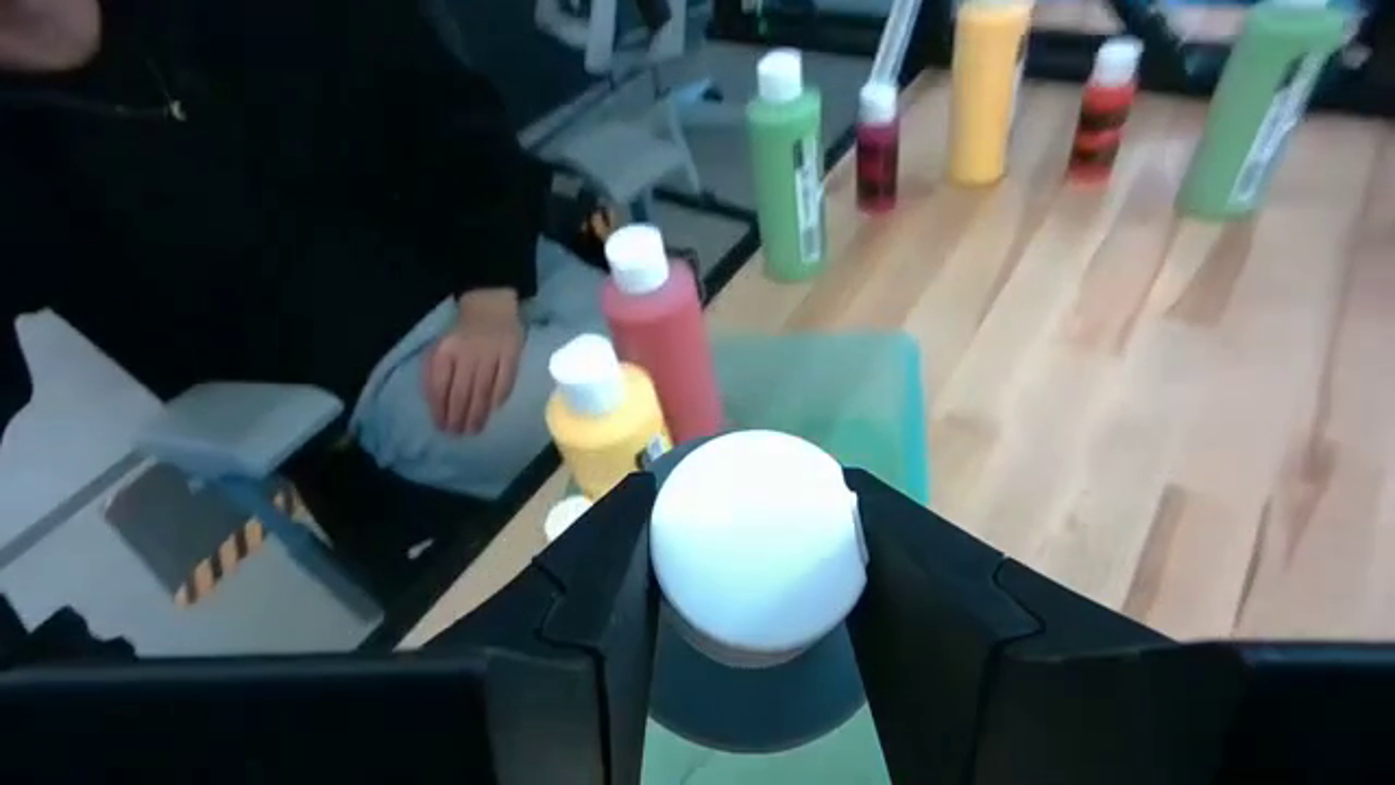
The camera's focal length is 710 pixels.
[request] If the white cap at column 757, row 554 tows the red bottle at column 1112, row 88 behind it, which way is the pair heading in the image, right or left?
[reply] Left
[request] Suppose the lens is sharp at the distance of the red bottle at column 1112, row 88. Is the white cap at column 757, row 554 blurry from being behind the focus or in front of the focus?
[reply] In front of the focus
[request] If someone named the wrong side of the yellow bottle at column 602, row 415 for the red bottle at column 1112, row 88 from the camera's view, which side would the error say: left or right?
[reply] Left
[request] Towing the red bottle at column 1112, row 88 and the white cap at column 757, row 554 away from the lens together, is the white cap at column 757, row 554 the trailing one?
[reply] Yes
